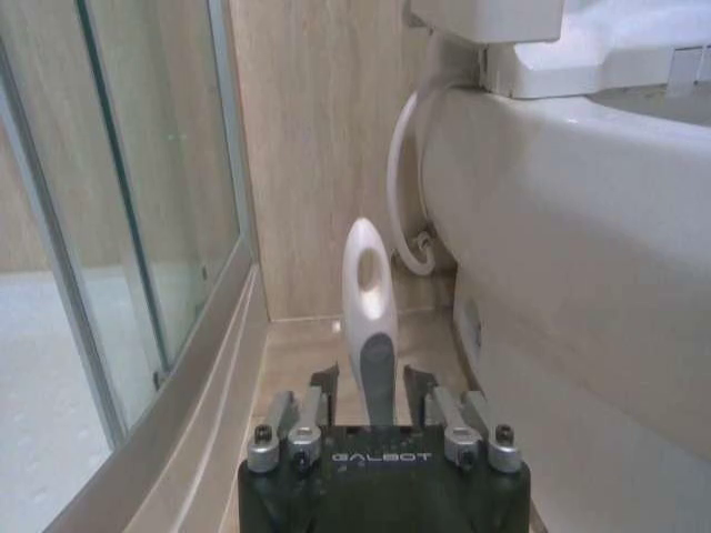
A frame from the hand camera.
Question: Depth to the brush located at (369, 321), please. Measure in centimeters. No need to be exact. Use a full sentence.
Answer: From the viewpoint of this photo, the brush located at (369, 321) is 16 cm away.

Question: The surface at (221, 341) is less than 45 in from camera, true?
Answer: Yes.

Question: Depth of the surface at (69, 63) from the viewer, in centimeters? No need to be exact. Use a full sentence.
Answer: The z-distance from the camera to the surface at (69, 63) is 32 cm.

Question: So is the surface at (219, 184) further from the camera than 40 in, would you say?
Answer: No.

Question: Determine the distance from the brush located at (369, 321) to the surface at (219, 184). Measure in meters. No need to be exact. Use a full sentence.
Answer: The 3D distance between the brush located at (369, 321) and the surface at (219, 184) comes to 0.64 m.

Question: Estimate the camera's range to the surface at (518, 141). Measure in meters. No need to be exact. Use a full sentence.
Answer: The surface at (518, 141) is at a depth of 0.36 m.

